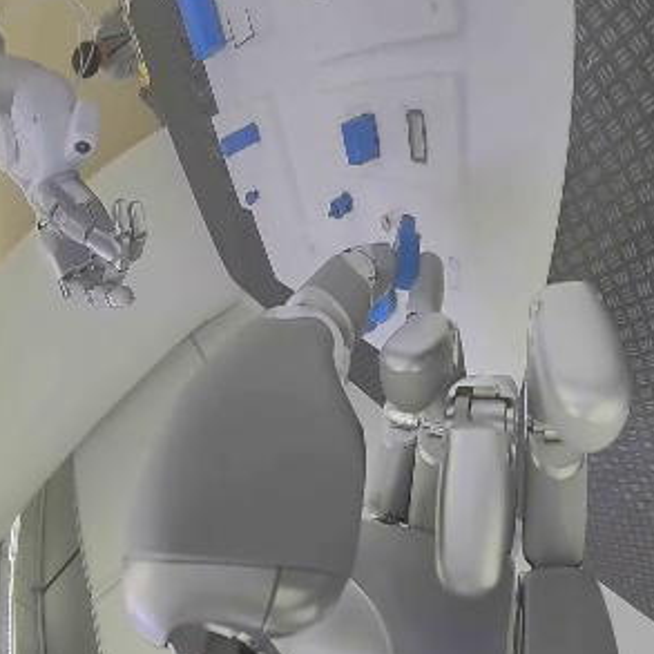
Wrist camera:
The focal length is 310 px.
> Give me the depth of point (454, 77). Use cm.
11.9 cm.
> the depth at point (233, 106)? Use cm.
30.4 cm.
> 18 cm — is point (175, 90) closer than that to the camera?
no
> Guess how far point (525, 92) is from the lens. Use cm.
Its depth is about 9.9 cm.
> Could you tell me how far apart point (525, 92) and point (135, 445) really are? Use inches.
Looks like 61.8 in.
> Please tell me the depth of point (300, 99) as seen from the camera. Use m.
Point (300, 99) sits about 0.216 m away.
